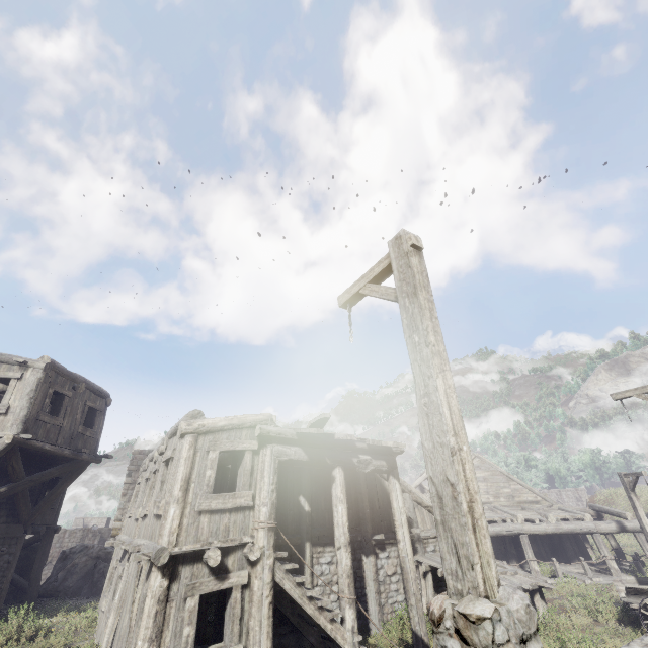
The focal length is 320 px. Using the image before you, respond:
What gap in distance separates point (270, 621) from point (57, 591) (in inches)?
669

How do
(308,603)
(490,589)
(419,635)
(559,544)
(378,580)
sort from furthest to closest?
(559,544)
(378,580)
(419,635)
(308,603)
(490,589)

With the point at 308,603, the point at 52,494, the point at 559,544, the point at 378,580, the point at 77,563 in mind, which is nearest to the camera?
the point at 308,603

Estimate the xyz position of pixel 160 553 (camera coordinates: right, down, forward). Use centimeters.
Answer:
(-325, 456, 645)

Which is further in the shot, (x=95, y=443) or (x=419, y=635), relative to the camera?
(x=95, y=443)

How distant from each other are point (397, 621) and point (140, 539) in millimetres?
7970

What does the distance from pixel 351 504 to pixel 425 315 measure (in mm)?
10625

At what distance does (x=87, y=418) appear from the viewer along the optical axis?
15.2 m

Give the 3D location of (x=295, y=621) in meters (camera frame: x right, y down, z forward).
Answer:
(-0.80, 8.20, 8.95)

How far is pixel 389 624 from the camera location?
987cm

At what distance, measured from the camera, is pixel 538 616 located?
10.4m

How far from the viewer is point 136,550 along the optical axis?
7.82 meters

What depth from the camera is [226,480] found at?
468 inches

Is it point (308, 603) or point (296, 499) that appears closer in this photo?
point (308, 603)

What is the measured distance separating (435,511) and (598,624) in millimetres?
13964

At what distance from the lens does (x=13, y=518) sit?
43.5 ft

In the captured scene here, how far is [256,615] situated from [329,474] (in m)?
5.16

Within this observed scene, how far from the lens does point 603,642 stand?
848 centimetres

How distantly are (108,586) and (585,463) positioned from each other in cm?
8369

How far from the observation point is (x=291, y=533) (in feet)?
33.3

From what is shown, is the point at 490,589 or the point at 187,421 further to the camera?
the point at 187,421

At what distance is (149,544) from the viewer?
7398 mm

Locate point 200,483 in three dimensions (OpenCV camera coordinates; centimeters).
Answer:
(-294, 381, 775)
